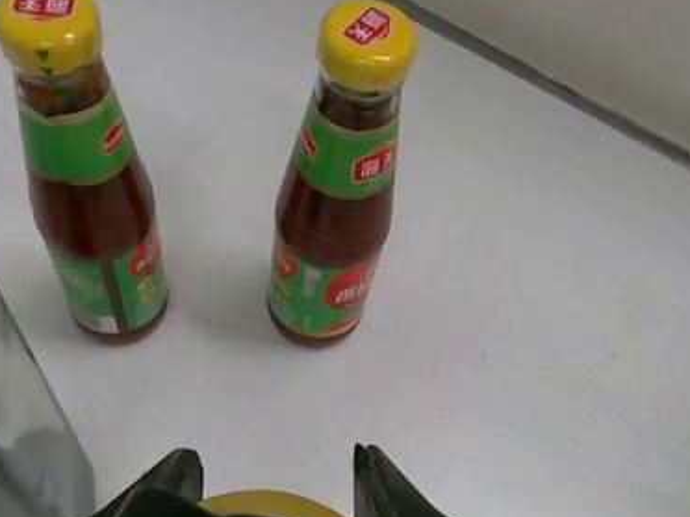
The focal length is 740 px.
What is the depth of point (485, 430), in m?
0.389
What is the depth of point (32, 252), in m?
0.409
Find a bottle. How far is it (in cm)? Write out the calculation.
Position in the image: (88, 178)
Edge pixels: (29, 174), (134, 145)
Size in the image = sqrt((134 - 29)**2 + (174 - 145)**2) = 109 px
Real size ~ 4.2 cm
Depth = focal length * real size / size in the image = 740 * 4.2 / 109 = 28.5 cm
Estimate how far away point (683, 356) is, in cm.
42.2
